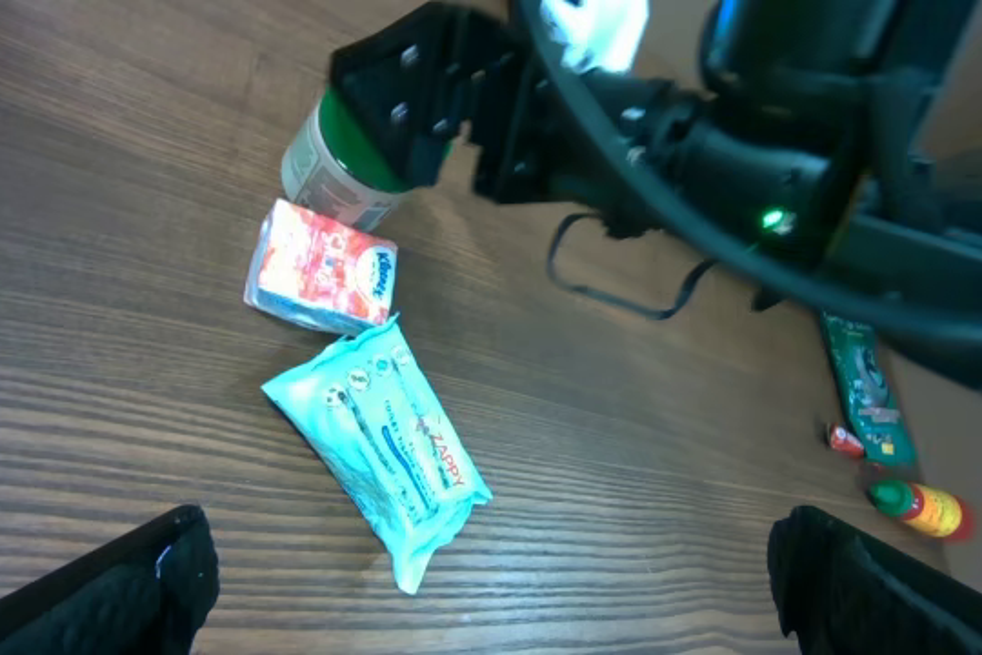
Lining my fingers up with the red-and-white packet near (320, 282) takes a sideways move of 4 inches left.
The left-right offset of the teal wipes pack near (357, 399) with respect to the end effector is 3 inches left.
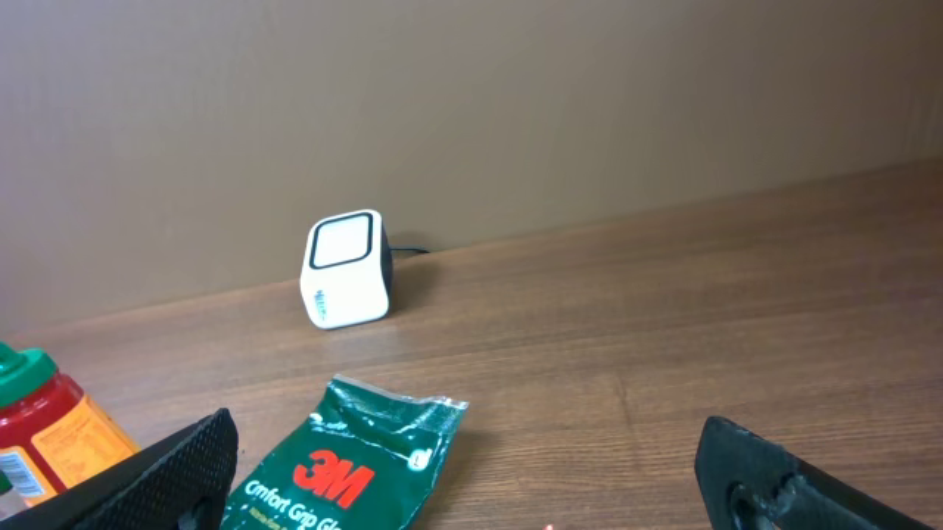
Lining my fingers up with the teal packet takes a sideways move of 3 inches left.
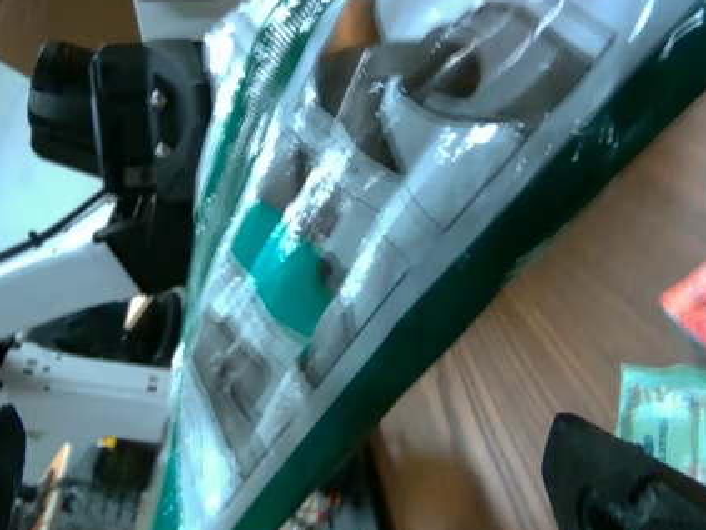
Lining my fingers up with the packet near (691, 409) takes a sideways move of 9 inches right.
